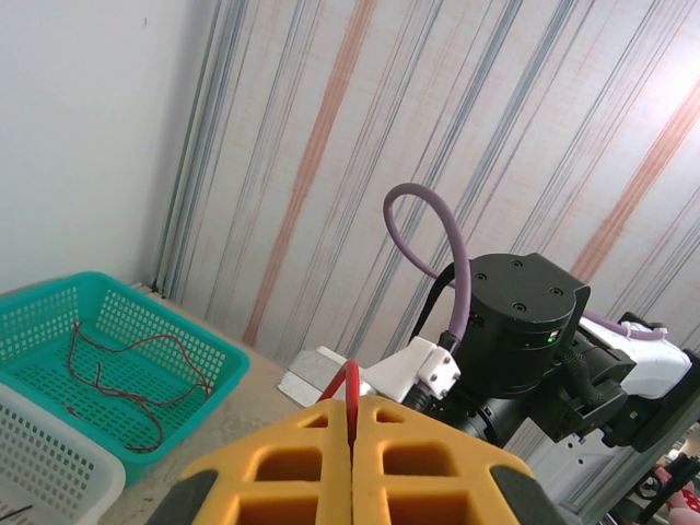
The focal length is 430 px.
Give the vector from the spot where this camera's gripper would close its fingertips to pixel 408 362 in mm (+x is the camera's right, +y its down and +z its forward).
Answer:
(25, 8, 81)

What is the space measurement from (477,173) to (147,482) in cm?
69.4

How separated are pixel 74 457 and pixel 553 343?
52.7cm

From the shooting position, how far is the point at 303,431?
0.075m

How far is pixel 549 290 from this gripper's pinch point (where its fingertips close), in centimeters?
16.9

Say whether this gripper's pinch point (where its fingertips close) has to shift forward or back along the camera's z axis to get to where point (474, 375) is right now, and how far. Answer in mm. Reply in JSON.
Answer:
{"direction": "forward", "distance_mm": 136}

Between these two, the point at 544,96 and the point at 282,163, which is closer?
the point at 544,96

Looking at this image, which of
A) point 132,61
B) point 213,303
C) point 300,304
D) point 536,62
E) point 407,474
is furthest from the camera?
point 213,303

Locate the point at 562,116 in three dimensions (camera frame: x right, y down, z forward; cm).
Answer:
(34.6, -22.8, 67.3)

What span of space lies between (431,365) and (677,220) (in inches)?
27.59

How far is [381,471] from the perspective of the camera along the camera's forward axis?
6.3 cm

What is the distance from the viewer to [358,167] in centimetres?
79.8

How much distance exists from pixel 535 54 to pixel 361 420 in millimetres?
742

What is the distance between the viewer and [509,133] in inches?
27.73

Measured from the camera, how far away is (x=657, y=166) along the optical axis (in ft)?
2.139

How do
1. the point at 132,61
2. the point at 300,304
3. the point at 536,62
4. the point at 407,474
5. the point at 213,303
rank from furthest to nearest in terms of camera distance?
the point at 213,303
the point at 300,304
the point at 132,61
the point at 536,62
the point at 407,474

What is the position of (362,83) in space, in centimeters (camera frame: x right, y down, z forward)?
(3.0, -31.2, 75.3)

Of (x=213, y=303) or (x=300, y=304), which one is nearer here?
(x=300, y=304)

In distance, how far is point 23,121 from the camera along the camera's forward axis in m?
0.607

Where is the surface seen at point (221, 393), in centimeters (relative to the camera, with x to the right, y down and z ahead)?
(-18.3, 19.6, 62.5)

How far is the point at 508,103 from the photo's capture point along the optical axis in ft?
2.271

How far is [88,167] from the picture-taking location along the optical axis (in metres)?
0.744

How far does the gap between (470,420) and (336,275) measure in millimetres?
642

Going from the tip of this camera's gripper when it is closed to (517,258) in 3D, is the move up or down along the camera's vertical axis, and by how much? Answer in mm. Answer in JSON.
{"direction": "up", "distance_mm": 35}

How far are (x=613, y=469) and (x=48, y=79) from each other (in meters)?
1.141

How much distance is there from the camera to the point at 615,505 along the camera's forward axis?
2.738ft

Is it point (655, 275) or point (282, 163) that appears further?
point (282, 163)
